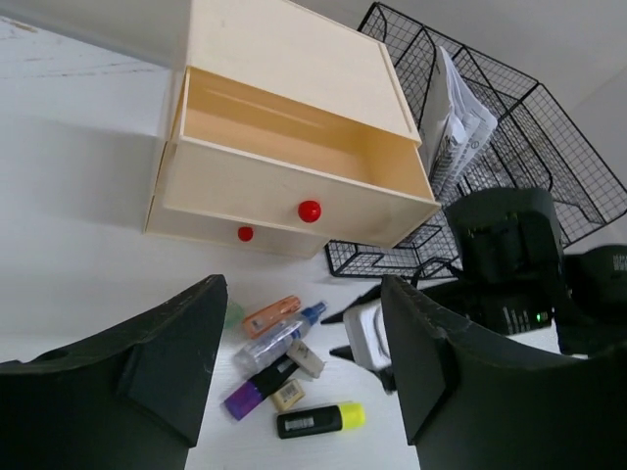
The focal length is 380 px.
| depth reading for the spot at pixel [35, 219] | 40 cm |
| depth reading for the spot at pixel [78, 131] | 48 cm |
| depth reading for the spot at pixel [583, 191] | 82 cm |
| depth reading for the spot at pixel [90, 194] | 44 cm |
